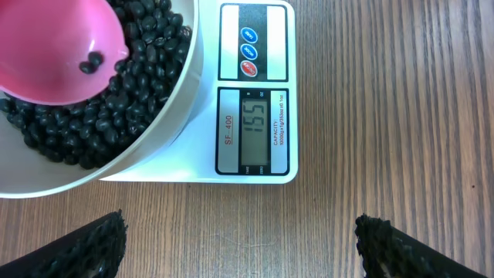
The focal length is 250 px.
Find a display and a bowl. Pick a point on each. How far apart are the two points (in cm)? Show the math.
Display: at (255, 106), depth: about 19.5 cm
Bowl: at (33, 177), depth: about 13.9 cm
Gap across the image: about 13.4 cm
Depth gap = 19.5 - 13.9 = 5.6 cm
Distance = sqrt(gap across the image^2 + depth gap^2) = sqrt(13.4^2 + 5.6^2) = 14.5 cm
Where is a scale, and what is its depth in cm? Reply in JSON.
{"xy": [234, 147], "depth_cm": 19.0}
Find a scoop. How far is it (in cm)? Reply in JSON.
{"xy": [54, 30], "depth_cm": 15.4}
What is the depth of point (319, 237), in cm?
19.5
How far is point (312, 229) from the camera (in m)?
0.196
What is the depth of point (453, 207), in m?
0.191
